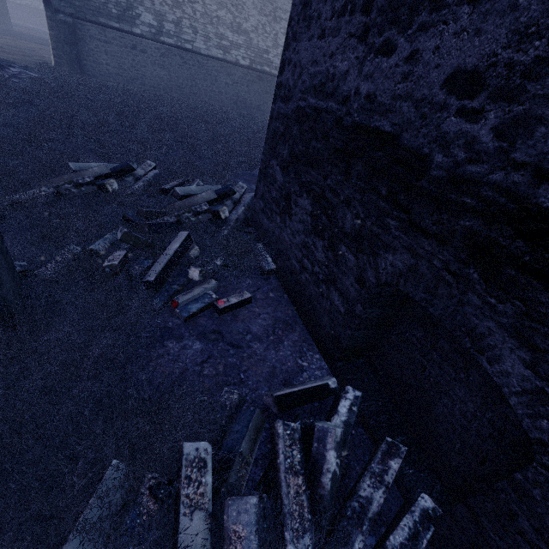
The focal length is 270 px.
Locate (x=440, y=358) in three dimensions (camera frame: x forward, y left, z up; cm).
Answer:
(236, -143, -72)

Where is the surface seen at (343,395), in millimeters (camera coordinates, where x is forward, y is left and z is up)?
(2803, -705, -1231)

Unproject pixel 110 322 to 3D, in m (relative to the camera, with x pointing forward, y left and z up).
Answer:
(2.90, 1.74, -0.51)

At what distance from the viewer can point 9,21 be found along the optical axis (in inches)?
1309

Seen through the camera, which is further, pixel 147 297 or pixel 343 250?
pixel 147 297

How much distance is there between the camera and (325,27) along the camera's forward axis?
3029 millimetres

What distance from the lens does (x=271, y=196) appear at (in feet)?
14.8

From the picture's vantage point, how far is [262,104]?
2145 centimetres

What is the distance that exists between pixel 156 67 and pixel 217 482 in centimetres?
2347

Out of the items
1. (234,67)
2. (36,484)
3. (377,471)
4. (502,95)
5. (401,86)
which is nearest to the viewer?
(502,95)

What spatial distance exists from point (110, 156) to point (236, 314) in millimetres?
5904

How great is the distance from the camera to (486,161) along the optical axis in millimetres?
1611

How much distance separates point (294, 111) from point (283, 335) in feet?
9.88

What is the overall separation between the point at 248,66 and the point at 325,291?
2230 centimetres

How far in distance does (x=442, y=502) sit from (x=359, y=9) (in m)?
4.34

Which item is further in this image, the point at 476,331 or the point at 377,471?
the point at 377,471

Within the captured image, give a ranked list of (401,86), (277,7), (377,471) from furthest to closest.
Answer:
(277,7)
(377,471)
(401,86)

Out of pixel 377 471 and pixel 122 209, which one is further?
pixel 122 209

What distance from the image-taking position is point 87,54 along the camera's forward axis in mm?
16812

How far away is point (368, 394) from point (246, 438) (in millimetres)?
1431

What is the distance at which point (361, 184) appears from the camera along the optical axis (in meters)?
2.57

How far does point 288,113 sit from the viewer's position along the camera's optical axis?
3.90 meters

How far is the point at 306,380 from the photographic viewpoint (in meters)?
3.04
